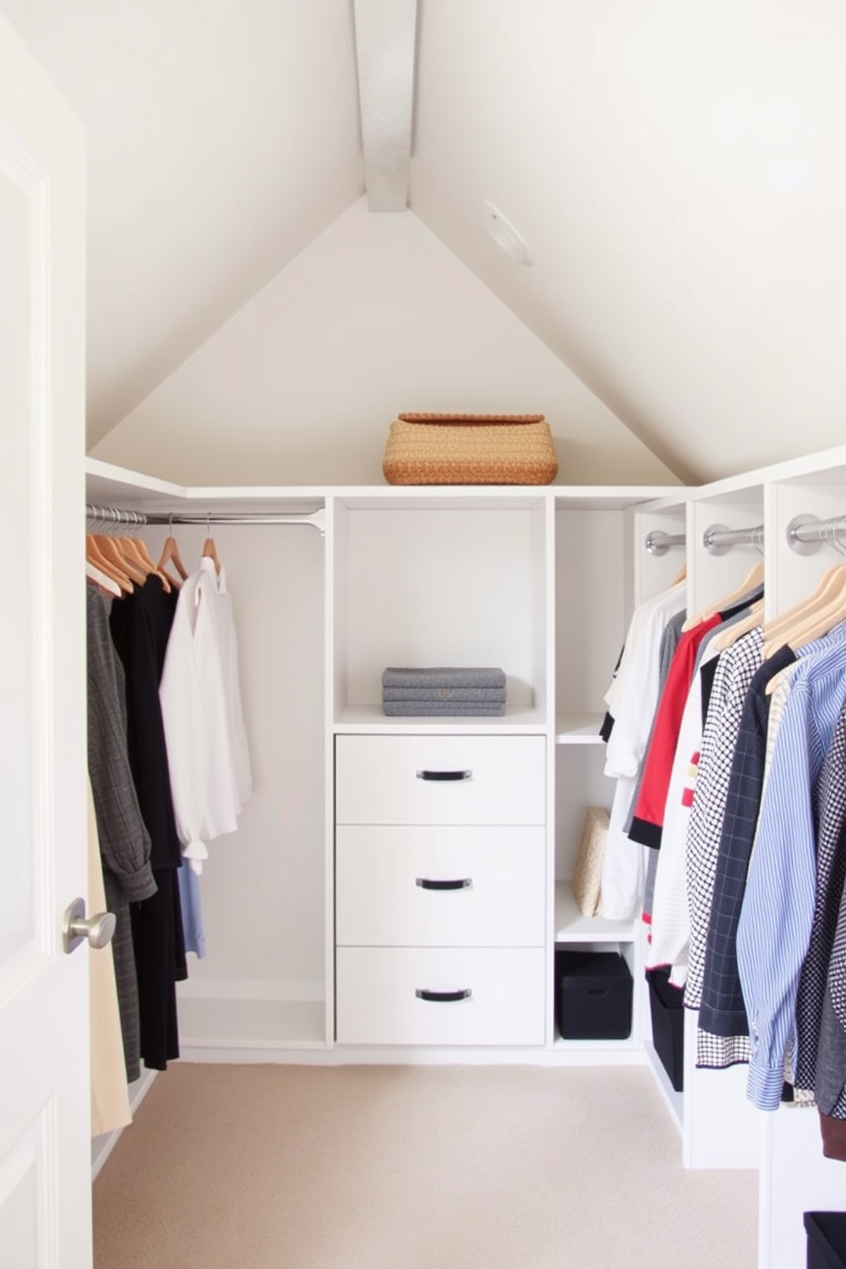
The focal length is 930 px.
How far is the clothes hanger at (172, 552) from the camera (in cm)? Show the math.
Opposite edges: (168, 517), (186, 579)
Real size ≈ 17.4 cm
Size in pixels = sqrt((186 - 168)^2 + (579 - 517)^2) = 65 px
Distance = focal length * real size / size in pixels = 930 * 17.4 / 65 = 249.0 cm
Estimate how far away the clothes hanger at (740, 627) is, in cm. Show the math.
Opposite edges: (711, 650), (764, 606)
Real size ≈ 13.1 cm
Size in pixels = sqrt((764 - 711)^2 + (650 - 606)^2) = 69 px
Distance = focal length * real size / size in pixels = 930 * 13.1 / 69 = 176.6 cm
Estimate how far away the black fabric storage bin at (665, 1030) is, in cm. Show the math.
Opposite edges: (663, 967), (675, 1092)
Real size ≈ 32.1 cm
Size in pixels = sqrt((675 - 663)^2 + (1092 - 967)^2) = 126 px
Distance = focal length * real size / size in pixels = 930 * 32.1 / 126 = 236.9 cm
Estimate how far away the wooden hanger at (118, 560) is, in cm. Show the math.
Opposite edges: (99, 533), (130, 588)
Real size ≈ 14.5 cm
Size in pixels = sqrt((130 - 99)^2 + (588 - 533)^2) = 63 px
Distance = focal length * real size / size in pixels = 930 * 14.5 / 63 = 214.0 cm
